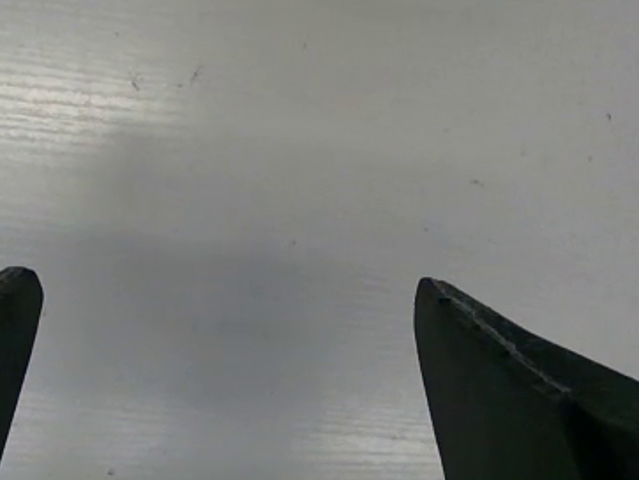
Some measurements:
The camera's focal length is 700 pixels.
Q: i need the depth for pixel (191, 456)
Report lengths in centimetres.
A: Around 31.6 centimetres
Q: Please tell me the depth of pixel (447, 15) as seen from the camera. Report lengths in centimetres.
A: Around 32.4 centimetres
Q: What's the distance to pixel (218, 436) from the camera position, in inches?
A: Around 12.5 inches
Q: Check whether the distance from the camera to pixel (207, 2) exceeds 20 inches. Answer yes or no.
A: No
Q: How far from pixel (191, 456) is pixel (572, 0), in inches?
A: Around 11.1 inches
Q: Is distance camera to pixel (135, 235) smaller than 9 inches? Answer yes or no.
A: No
